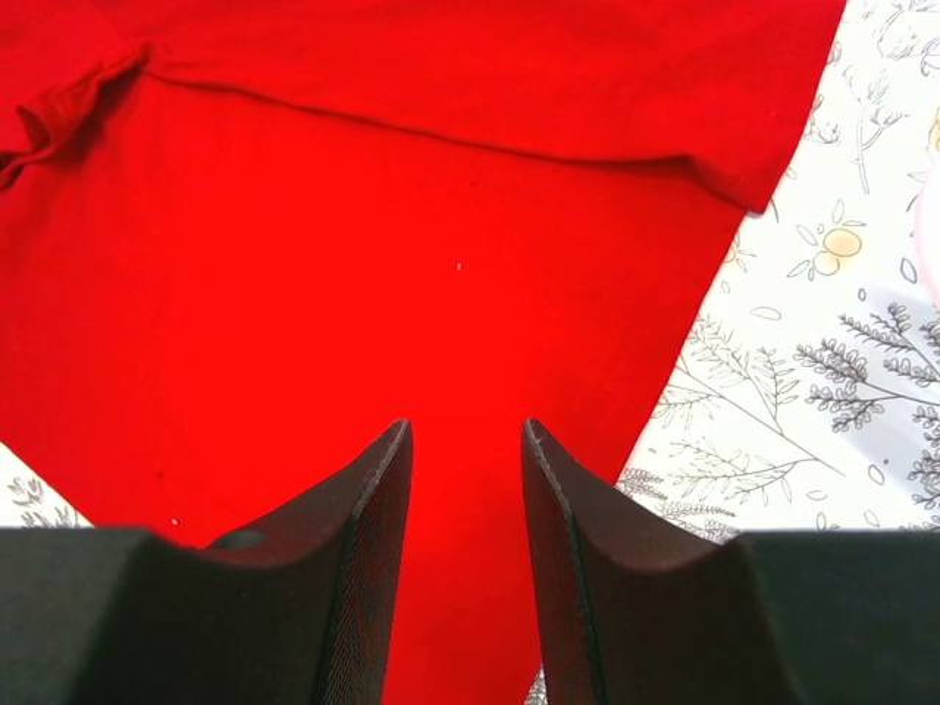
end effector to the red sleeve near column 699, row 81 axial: 16.3cm.
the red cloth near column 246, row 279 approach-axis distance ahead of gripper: 14.4cm.
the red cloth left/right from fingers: Left: 11.7cm.
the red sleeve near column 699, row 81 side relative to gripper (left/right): Right.
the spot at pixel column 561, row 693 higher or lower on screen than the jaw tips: Lower.
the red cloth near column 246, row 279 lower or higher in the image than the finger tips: Higher.
